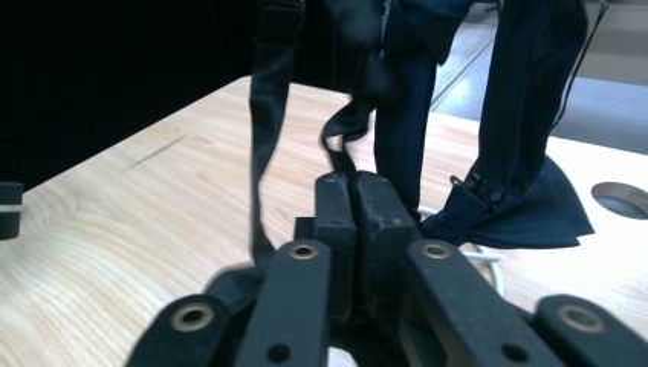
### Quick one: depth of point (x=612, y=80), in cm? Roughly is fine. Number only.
113

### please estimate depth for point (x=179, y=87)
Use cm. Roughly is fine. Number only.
113

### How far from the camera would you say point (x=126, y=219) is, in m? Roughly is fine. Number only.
0.33

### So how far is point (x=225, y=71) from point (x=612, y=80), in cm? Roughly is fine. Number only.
138

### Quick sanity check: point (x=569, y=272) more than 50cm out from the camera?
No.

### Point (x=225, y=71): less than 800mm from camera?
No.

